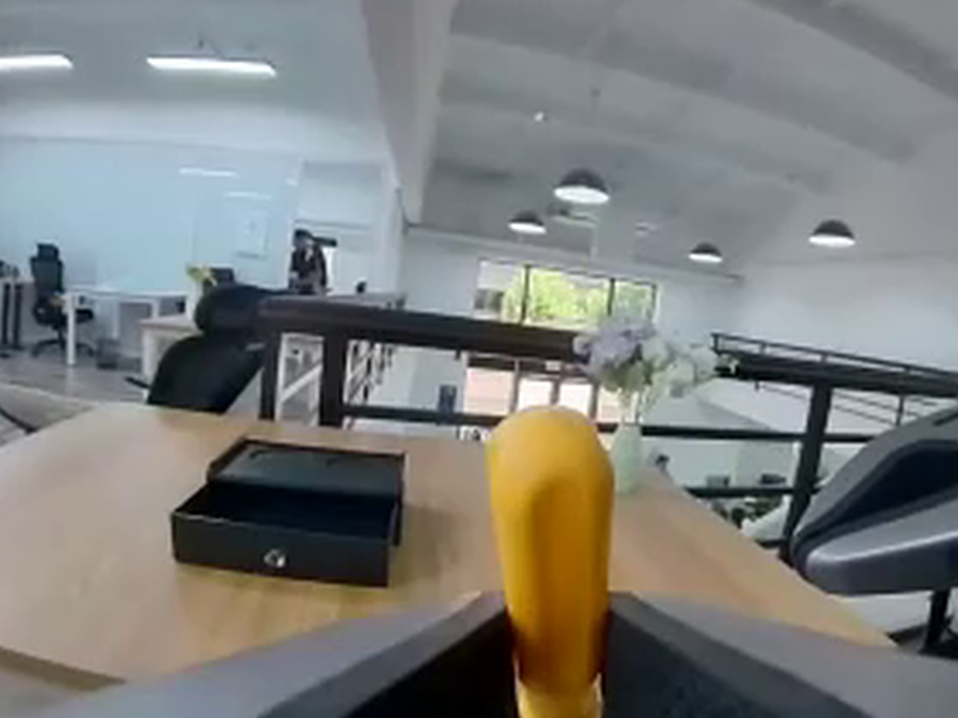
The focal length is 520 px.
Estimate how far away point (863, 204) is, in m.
6.023
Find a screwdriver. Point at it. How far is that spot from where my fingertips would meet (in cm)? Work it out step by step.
Where the fingertips would meet: pixel (593, 586), depth: about 11.0 cm
Screwdriver: pixel (547, 558), depth: about 9.3 cm
Ahead = object depth - fingertip depth = 9.3 - 11.0 = -1.7 cm
Right of the fingertips: about -1.0 cm
Down from the fingertips: about -1.4 cm
Total distance = sqrt(ahead^2 + right^2 + down^2) = sqrt((-1.7)^2 + (-1.0)^2 + (-1.4)^2) = 2.4 cm
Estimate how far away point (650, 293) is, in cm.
703.6
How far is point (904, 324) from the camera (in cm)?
579.5
